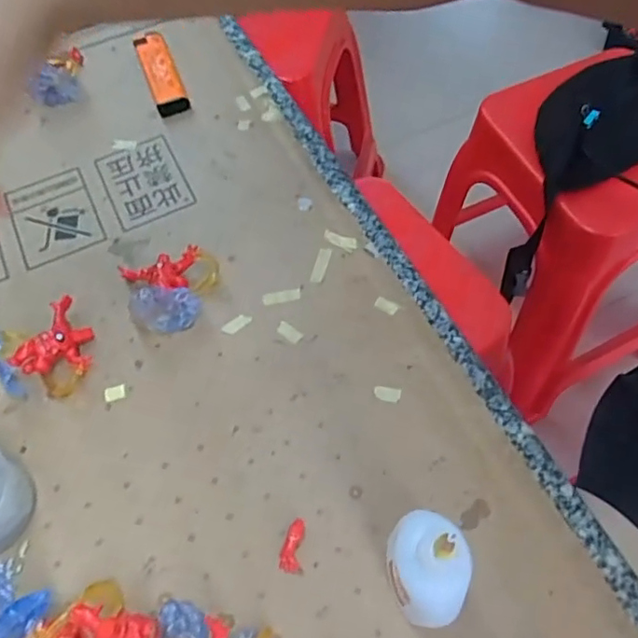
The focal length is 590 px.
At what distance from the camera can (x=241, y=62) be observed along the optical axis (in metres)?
0.471

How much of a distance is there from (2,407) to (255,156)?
21.8 centimetres

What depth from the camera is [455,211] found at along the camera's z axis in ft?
3.876

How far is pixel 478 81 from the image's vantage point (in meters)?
1.208

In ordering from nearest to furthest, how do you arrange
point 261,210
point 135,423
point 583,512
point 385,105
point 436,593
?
point 436,593 → point 583,512 → point 135,423 → point 261,210 → point 385,105

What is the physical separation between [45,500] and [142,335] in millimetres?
97

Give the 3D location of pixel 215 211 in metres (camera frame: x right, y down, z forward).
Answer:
(-0.066, -0.071, 0.398)

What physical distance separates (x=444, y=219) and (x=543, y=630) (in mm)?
1018

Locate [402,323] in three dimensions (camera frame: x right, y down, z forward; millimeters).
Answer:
(50, 2, 346)

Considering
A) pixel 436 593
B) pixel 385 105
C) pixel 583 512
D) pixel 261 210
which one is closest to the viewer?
pixel 436 593

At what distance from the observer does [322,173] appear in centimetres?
41.8

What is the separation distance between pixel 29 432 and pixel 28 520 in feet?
0.154

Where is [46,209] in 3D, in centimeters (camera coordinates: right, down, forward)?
(-17.7, -7.3, 41.4)

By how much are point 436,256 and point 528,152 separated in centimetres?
20.0

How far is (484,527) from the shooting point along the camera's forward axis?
286mm

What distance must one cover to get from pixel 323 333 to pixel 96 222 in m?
0.174

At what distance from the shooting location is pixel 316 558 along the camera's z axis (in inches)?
11.32

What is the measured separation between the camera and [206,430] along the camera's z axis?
325mm

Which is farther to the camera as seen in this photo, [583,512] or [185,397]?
[185,397]

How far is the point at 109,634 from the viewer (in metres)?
0.242

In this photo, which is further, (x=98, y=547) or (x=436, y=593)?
(x=98, y=547)

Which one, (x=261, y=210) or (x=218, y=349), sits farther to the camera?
(x=261, y=210)

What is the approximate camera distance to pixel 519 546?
281mm
